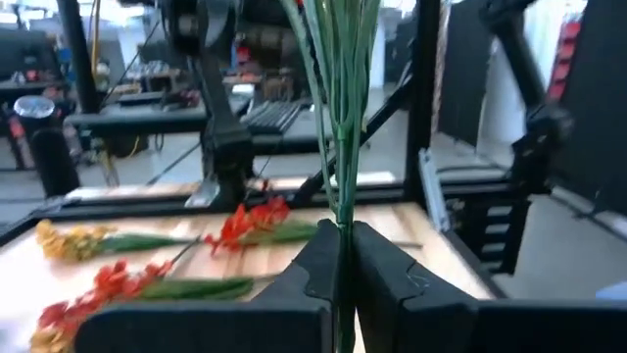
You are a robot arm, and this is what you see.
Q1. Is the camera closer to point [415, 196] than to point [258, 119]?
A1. yes

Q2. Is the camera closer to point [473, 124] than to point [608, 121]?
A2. no

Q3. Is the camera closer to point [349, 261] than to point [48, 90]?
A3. yes

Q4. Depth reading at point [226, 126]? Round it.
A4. That's 56 centimetres.

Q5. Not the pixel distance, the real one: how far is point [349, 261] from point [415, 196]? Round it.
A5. I get 55 centimetres.

